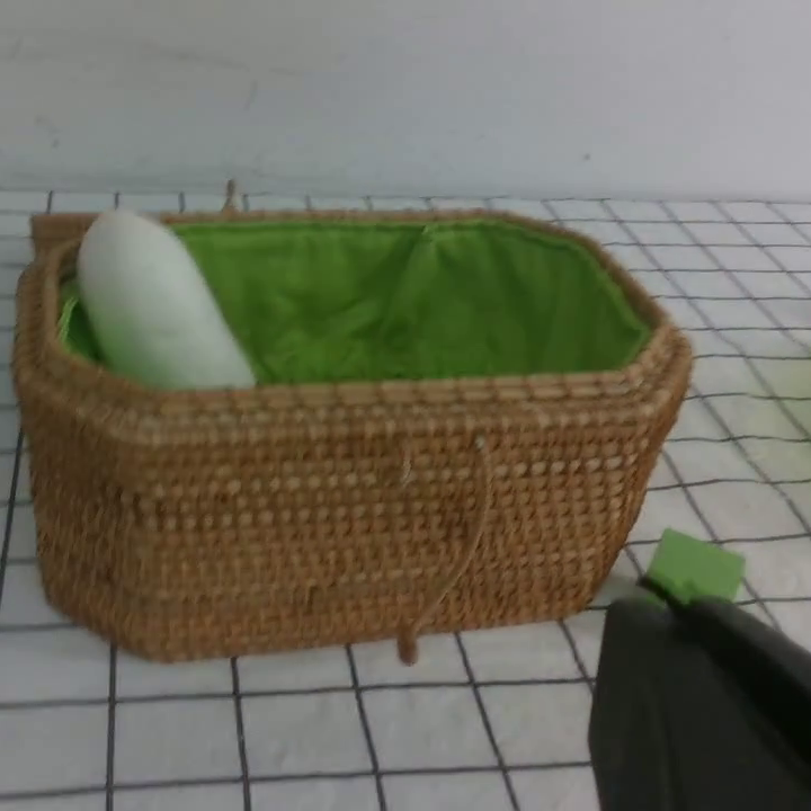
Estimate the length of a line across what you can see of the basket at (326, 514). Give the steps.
Real span ≈ 24.5 cm
Edge pixels: (26, 436), (665, 436)
Span in the image = 665 − 26 = 639 px
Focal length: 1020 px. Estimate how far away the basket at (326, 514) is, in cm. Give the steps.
Depth = focal length × real span ÷ span in the image = 1020 × 24.5 ÷ 639 = 39.1 cm
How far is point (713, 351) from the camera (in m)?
0.644
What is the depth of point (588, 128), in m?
0.819
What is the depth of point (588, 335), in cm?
45.1
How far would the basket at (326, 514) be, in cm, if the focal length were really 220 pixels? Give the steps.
Depth = focal length × real span ÷ span in the image = 220 × 24.5 ÷ 639 = 8.4 cm
